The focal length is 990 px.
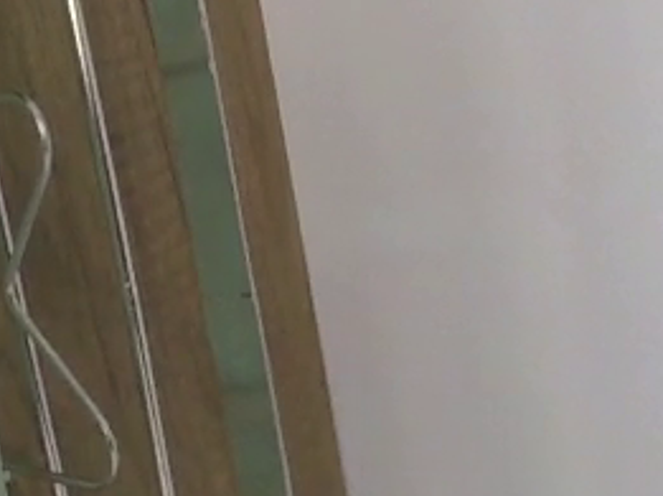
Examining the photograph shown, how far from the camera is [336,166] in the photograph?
0.399 meters

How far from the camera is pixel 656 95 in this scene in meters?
0.331

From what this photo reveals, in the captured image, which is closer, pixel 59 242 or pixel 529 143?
pixel 59 242

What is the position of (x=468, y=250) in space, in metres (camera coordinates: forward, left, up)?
(0.380, -0.050, -0.001)

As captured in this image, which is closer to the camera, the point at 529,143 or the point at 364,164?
the point at 529,143

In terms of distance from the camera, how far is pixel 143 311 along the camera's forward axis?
0.335 meters

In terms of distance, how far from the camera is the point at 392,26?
0.372 metres

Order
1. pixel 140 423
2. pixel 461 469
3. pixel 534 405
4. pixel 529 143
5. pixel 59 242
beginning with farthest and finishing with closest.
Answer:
pixel 461 469 > pixel 534 405 > pixel 529 143 > pixel 140 423 > pixel 59 242

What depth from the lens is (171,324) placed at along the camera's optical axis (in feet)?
1.135

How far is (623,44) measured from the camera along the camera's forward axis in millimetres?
332

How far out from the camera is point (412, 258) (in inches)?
15.48

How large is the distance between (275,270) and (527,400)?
107 millimetres

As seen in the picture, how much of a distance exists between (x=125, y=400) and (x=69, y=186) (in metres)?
0.074

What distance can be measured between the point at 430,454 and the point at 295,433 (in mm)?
55

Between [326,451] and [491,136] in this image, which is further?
[326,451]

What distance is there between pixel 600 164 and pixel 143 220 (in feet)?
0.509

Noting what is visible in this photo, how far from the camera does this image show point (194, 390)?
13.98 inches

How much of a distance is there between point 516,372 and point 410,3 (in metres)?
0.142

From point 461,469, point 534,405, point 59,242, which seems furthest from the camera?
point 461,469

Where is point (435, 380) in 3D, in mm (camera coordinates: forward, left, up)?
(402, -40, -52)

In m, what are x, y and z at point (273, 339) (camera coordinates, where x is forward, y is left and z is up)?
(0.394, 0.024, -0.036)

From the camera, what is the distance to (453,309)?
390 mm

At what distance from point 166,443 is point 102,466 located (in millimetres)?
29
